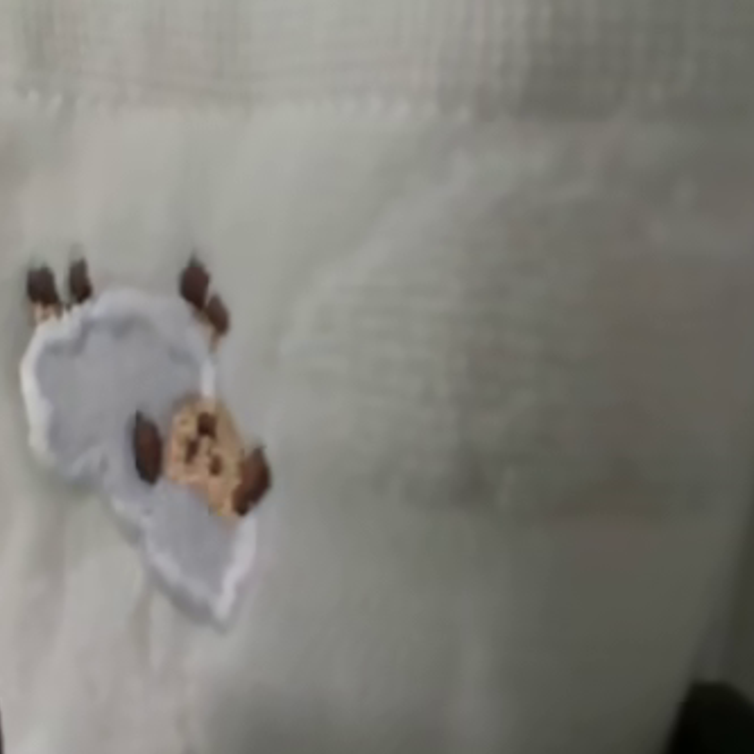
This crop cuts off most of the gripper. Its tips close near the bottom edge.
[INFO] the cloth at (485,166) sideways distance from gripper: right: 1.3 centimeters
